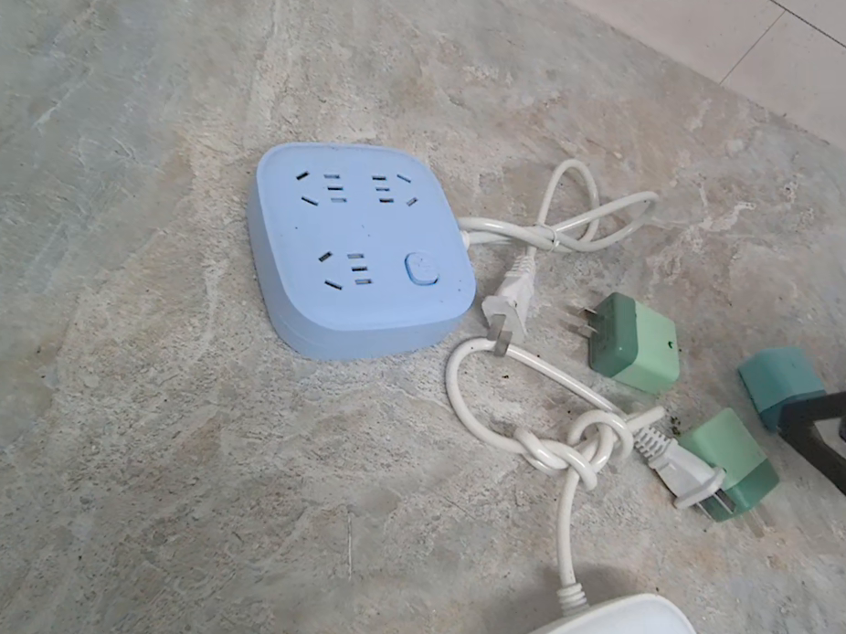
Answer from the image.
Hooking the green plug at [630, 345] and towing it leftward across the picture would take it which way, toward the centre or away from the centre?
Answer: toward the centre
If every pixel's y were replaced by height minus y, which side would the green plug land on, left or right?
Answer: right
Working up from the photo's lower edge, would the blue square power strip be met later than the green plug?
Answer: yes
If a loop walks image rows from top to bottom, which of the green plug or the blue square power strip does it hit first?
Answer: the blue square power strip
